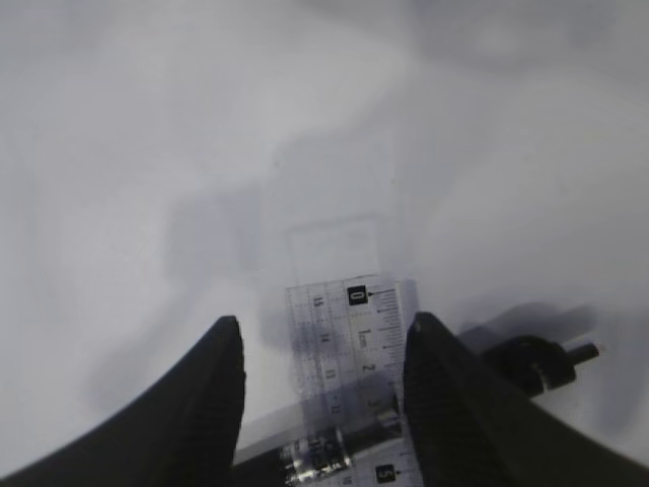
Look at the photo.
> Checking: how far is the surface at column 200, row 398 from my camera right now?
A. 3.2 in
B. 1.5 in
A. 3.2 in
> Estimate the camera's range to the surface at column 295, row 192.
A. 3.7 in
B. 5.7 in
B. 5.7 in
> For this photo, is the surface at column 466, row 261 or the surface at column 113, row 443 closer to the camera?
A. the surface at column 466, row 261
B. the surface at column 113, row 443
B. the surface at column 113, row 443
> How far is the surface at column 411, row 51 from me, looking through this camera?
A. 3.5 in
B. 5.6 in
B. 5.6 in
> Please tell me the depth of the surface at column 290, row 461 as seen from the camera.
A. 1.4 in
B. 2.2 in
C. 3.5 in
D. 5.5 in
D. 5.5 in
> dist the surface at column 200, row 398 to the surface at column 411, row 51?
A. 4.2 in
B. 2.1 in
A. 4.2 in
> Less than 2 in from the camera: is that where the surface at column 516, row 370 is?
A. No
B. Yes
A. No
